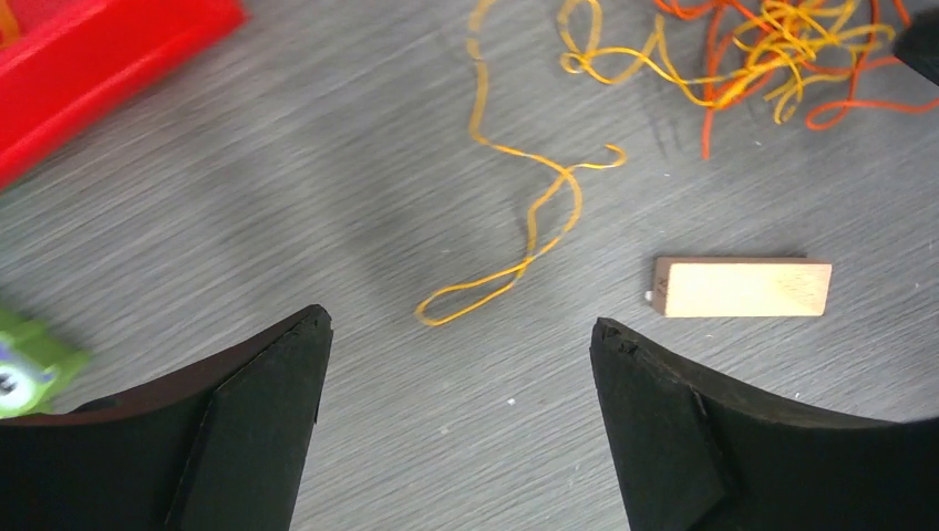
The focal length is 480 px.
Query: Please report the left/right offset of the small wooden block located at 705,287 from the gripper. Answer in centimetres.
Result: From here, 10.6 centimetres to the right.
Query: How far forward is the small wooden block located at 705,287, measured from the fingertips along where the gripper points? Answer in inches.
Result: The small wooden block located at 705,287: 1.7 inches.
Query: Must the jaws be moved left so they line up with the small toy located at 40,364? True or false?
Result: true
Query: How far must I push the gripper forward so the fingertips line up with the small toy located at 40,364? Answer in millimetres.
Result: The small toy located at 40,364 is 9 millimetres ahead.
